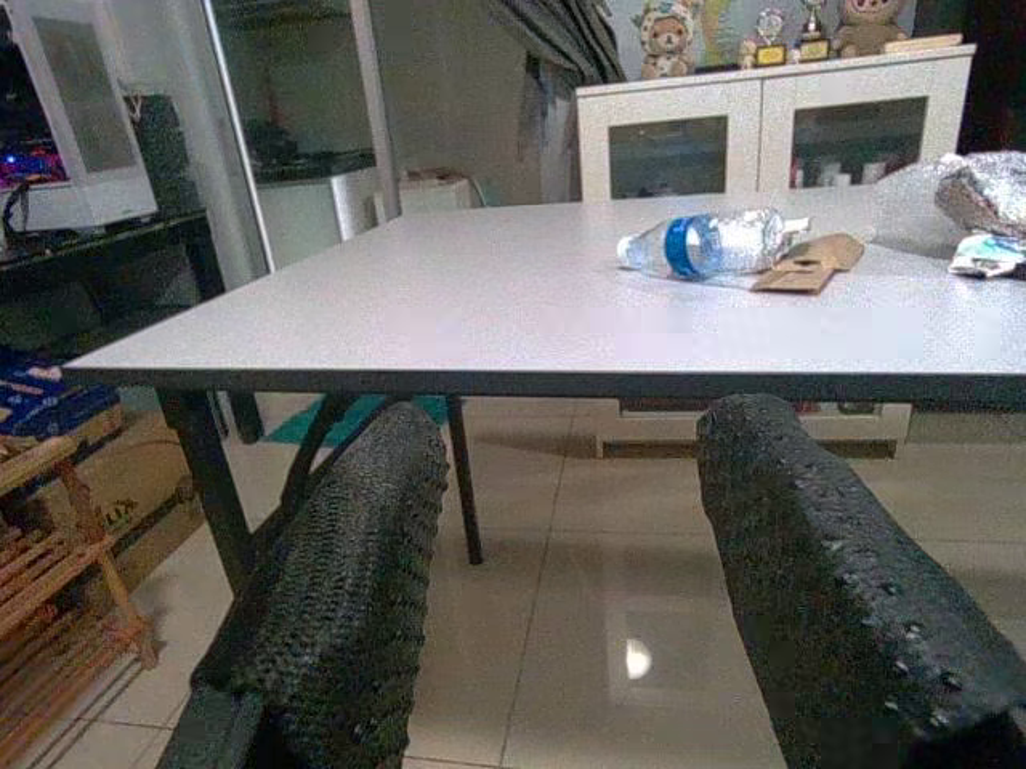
### Which way should the camera turn, left or right, for the bubble wrap located at (981, 196) to still be visible after whatever is at the centre of the current view has left the frame?
right

### Which vertical rule-of-thirds line is the bottle located at (699, 247) nearer to: right or left?
right

### If the bubble wrap located at (981, 196) were nudged toward the picture's centre line, which way would it travel, left or right?
left

